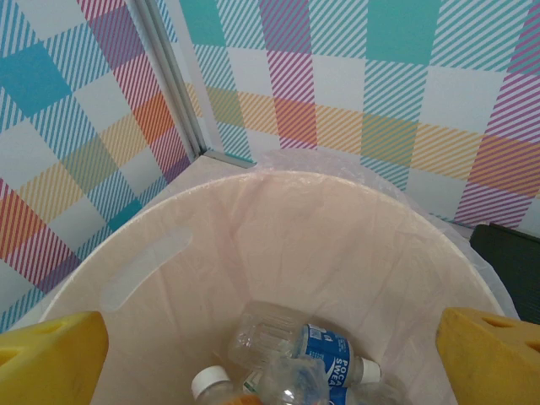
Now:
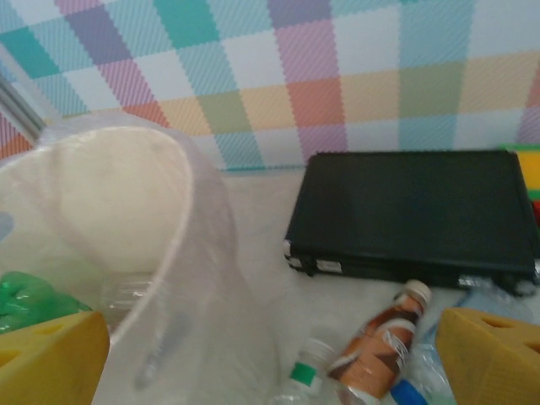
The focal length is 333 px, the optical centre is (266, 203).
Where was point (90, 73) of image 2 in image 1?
[256, 56]
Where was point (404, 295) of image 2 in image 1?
out of view
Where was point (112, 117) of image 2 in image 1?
[347, 165]
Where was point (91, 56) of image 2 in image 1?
[266, 38]
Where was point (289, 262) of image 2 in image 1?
hidden
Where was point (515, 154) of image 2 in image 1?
out of view
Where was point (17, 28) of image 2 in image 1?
out of view
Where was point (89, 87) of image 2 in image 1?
[247, 68]
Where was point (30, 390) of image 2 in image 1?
on the gripper
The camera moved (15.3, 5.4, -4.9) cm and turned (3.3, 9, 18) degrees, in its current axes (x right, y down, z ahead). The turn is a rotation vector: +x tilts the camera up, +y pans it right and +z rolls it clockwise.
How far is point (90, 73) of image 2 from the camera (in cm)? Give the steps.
Match in image 1: (256, 56)
Lens distortion: small
Without the rotation = (256, 56) rotated by (-3.3, -9, -18) degrees = (162, 93)
Parallax in x = 162 - 90 = 72 px
Pixels from centre = 162 - 266 = -104 px
Depth = (focal length * move right - pixels from centre * move ahead) / parallax = (333 * 15.3 - (-104) * (-4.9)) / 72 = (5094.9 - 509.6) / 72 = 4585.3 / 72 = 63.7 cm
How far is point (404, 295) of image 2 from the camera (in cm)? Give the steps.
Match in image 1: out of view, so can't triangulate
Estimated depth ≈ 39.3 cm
